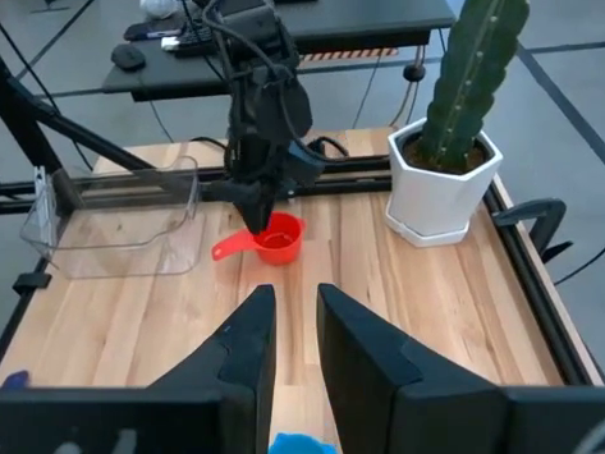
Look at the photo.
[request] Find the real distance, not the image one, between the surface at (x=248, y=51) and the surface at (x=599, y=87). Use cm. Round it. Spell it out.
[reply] two hundred sixty centimetres
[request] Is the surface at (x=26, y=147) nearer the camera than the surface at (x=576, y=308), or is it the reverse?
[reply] the surface at (x=26, y=147)
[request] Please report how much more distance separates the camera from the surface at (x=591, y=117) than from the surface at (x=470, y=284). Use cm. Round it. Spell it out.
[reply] one hundred sixty-two centimetres
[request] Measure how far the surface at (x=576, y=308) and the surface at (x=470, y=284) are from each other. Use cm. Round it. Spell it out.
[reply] one hundred fourteen centimetres
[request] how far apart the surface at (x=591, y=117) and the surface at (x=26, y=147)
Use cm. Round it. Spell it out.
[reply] two hundred forty-nine centimetres
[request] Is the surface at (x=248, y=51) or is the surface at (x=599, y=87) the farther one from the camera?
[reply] the surface at (x=599, y=87)
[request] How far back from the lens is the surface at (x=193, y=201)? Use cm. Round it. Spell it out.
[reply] sixty-three centimetres
